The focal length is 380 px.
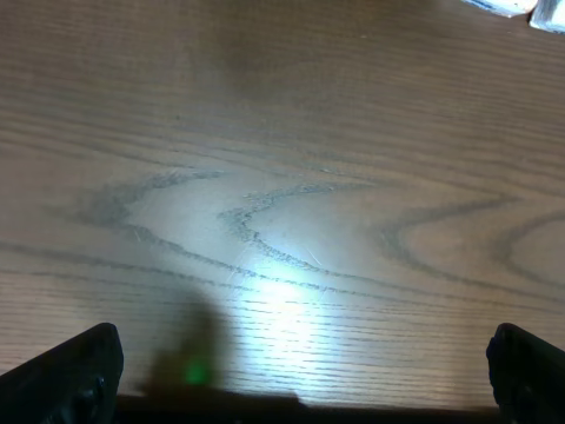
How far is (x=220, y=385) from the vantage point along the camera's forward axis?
1.050ft

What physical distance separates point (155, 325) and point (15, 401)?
24.5 cm

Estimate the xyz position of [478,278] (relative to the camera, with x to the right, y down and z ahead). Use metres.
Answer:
(0.160, 0.054, 0.302)

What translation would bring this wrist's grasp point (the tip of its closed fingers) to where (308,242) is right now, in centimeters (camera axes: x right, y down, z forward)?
(1.6, -1.1, 19.2)

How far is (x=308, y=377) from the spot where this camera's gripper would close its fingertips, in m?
0.25

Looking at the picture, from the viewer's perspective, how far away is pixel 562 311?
0.31 meters

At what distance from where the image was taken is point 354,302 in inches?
11.95

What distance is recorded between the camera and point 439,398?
0.34 meters

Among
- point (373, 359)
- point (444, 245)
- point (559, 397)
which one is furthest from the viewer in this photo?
point (373, 359)

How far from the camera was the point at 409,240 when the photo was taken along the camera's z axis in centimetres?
29.0

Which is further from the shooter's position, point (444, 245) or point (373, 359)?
point (373, 359)

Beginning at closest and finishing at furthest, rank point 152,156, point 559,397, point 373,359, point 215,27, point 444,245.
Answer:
point 559,397, point 215,27, point 152,156, point 444,245, point 373,359

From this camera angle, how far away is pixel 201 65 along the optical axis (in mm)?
250

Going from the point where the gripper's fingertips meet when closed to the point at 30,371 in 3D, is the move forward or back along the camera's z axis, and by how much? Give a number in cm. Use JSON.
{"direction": "back", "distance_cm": 2.1}

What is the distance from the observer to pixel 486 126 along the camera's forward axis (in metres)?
0.27

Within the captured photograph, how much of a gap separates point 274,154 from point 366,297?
13.5 cm

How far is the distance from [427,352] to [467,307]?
0.169 ft

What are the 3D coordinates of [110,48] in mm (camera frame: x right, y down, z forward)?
(-109, -103, 246)

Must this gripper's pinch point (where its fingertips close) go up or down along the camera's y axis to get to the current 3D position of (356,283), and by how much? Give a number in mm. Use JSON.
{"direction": "down", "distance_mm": 22}

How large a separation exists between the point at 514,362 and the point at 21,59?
29.9 cm

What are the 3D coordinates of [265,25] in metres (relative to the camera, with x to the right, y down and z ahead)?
(-0.011, -0.119, 0.245)

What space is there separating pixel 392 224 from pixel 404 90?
0.10m

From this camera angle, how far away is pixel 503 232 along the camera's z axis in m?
0.29

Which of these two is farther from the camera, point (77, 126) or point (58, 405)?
point (77, 126)

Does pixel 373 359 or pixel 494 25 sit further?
pixel 373 359

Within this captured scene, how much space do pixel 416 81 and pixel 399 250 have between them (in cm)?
12.4

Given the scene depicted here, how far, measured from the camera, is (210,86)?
254 millimetres
